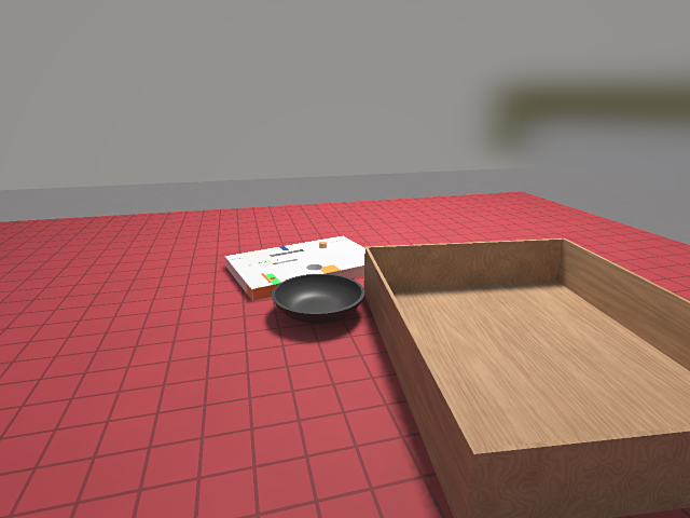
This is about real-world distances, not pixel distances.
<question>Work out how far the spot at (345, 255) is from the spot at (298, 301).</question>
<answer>12 cm</answer>
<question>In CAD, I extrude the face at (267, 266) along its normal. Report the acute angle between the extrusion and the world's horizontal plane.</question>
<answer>90°</answer>
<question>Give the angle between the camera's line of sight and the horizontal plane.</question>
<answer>21°</answer>
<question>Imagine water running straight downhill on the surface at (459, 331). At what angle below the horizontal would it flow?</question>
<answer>0°</answer>
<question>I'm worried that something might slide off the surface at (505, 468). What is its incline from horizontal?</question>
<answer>90°</answer>
